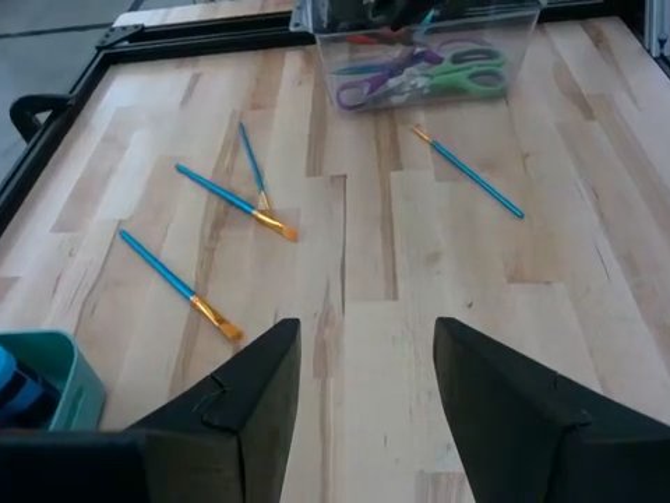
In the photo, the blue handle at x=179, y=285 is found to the left of the gripper.
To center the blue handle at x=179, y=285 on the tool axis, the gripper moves 14.0 cm left and 10.3 cm down.
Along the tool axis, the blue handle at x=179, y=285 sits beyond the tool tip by 26.4 cm.
